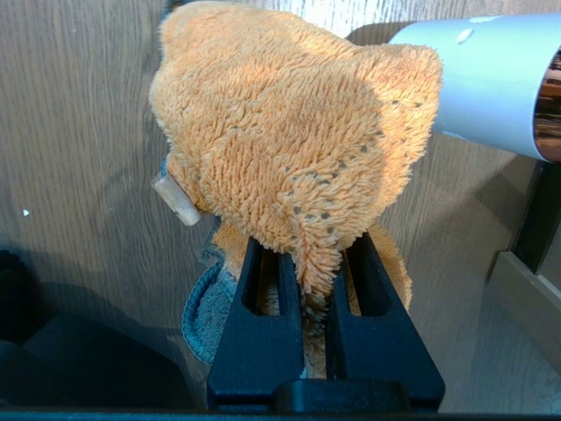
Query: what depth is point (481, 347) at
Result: 470 millimetres.
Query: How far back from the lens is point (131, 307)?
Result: 487 millimetres.
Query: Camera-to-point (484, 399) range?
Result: 504 millimetres.
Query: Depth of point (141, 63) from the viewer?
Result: 372 millimetres.
